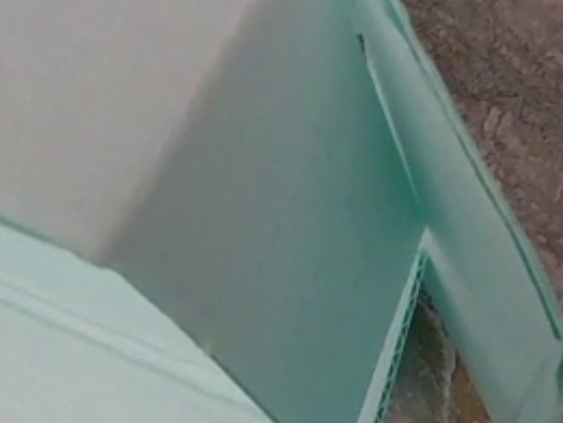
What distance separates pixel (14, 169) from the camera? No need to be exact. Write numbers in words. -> seven centimetres
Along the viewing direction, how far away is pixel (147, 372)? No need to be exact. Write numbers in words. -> seventeen centimetres
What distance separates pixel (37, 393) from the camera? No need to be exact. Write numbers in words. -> eighteen centimetres
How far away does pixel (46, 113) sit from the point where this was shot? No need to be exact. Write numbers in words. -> seven centimetres
